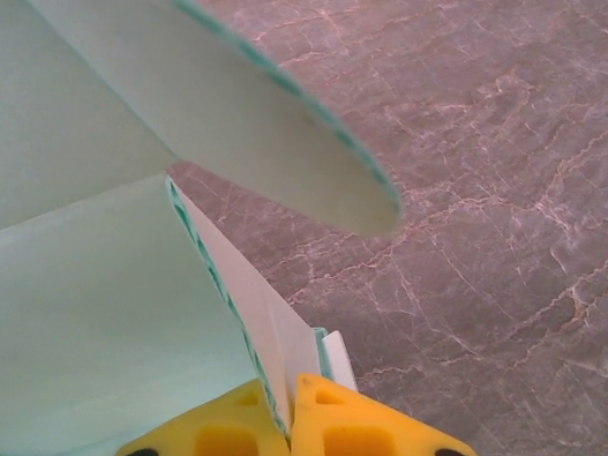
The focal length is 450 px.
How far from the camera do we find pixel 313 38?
308mm

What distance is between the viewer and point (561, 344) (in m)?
0.185

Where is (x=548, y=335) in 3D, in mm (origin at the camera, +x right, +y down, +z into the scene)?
(102, 45, 188)

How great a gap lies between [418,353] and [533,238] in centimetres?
7.8

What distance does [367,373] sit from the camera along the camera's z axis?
19.2 centimetres

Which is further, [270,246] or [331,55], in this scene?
[331,55]

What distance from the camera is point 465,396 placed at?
0.181 m

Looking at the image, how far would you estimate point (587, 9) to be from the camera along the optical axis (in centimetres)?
28.0

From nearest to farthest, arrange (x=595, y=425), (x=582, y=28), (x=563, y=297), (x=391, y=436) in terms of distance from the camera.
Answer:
(x=391, y=436), (x=595, y=425), (x=563, y=297), (x=582, y=28)

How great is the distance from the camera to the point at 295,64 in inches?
11.69

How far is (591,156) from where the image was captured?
0.747 ft

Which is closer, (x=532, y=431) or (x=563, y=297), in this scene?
(x=532, y=431)

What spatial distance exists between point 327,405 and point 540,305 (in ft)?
0.503

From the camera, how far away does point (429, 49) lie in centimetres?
28.5

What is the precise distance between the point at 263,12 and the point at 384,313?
0.806ft

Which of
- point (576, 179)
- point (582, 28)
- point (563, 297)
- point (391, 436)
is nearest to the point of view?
point (391, 436)

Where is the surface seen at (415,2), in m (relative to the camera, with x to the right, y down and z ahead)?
(0.077, -0.155, 0.310)

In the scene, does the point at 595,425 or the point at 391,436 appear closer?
the point at 391,436

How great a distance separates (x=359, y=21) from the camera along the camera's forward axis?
12.19 inches

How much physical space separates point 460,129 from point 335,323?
0.129 metres

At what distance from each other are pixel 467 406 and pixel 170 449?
0.148 m

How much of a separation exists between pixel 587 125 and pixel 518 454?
0.556ft

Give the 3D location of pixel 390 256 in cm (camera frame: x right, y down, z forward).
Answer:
(4.1, 1.4, 21.7)
